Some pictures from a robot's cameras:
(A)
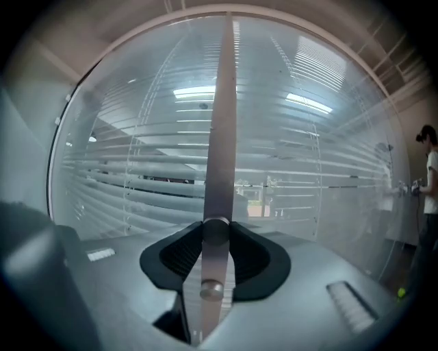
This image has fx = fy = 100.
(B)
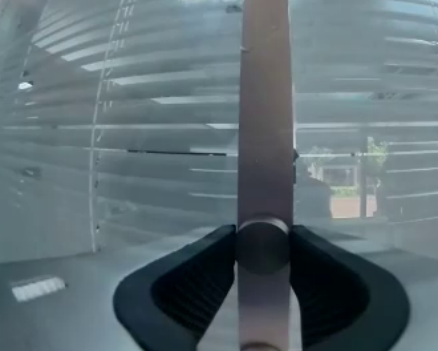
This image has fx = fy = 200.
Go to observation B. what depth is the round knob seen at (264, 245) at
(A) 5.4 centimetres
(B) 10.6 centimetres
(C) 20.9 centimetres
(B)
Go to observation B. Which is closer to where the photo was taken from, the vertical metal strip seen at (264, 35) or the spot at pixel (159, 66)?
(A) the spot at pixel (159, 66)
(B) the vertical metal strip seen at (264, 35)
(B)
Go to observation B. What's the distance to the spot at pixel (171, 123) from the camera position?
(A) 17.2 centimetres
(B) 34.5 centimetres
(A)
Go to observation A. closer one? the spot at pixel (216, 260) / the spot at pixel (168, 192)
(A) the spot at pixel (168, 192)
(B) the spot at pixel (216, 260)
(B)
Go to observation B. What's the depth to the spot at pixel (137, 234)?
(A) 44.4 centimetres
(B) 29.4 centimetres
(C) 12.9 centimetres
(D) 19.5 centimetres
(D)
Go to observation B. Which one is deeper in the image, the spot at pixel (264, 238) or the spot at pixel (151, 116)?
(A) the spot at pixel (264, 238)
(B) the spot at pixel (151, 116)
(B)
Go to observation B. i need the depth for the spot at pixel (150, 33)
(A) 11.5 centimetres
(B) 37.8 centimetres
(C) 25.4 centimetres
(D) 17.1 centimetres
(D)
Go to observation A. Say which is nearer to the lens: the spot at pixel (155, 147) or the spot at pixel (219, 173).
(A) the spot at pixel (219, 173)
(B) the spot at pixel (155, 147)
(A)
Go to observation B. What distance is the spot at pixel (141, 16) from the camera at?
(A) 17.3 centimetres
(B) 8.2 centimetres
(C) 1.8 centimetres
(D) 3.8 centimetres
(A)
